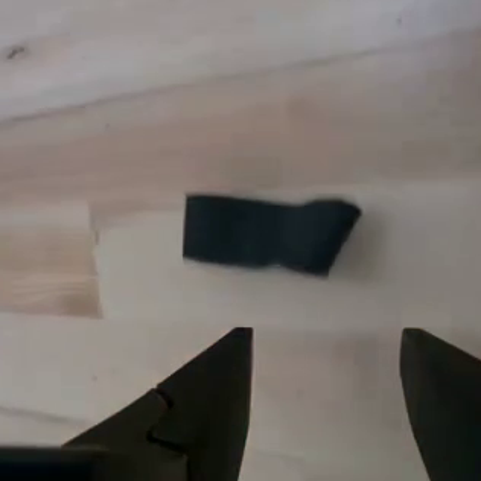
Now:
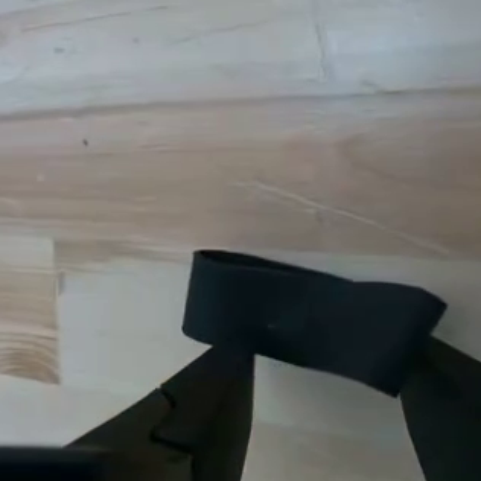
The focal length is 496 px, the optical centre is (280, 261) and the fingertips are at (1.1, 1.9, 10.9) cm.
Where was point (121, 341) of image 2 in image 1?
[143, 277]
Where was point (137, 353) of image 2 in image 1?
[156, 284]
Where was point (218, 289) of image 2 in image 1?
[207, 221]
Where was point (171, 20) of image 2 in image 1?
[163, 25]
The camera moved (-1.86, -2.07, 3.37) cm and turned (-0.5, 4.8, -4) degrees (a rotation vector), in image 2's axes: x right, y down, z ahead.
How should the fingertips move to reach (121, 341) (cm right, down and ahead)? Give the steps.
Match in image 1: (143, 277)
Lens distortion: small
Corrected for the turn = (143, 277) rotated by (0.5, -4.8, 4) degrees = (97, 262)
Shift in y = 262 − 341 = -79 px
Pixels from centre = 262 − 261 = 1 px
Depth = (focal length × move down − pixels from centre × move ahead) / shift = (496 × (-2.07) − 1 × 3.37) / (-79) = (-1026.72 − 3.37) / (-79) = -1030.09 / (-79) = 13.0 cm
Right of the camera = (x − centre x) × depth / focal length = (121 − 280) × 13.0 / 496 = -4.2 cm
Down from the camera = (y − centre y) × depth / focal length = (341 − 261) × 13.0 / 496 = 2.1 cm
From the fingertips = (right, down, depth) − fingertips = (-4.2, 2.1, 13.0) − (1.1, 1.9, 10.9) = (-5.3, 0.2, 2.1) cm
Would closing now pinch that exact spot? no
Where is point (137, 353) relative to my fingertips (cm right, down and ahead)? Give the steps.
Match in image 1: (156, 284)
Lens distortion: small
Corrected for the turn = (156, 284) rotated by (0.5, -4.8, 4) degrees = (110, 270)
Shift in y = 270 − 353 = -83 px
Pixels from centre = 270 − 261 = 9 px
Depth = (focal length × move down − pixels from centre × move ahead) / shift = (496 × (-2.07) − 9 × 3.37) / (-83) = (-1026.72 − 30.33) / (-83) = -1057.05 / (-83) = 12.7 cm
Right of the camera = (x − centre x) × depth / focal length = (137 − 280) × 12.7 / 496 = -3.7 cm
Down from the camera = (y − centre y) × depth / focal length = (353 − 261) × 12.7 / 496 = 2.4 cm
From the fingertips = (right, down, depth) − fingertips = (-3.7, 2.4, 12.7) − (1.1, 1.9, 10.9) = (-4.8, 0.5, 1.8) cm
Would closing now pinch that exact spot? no
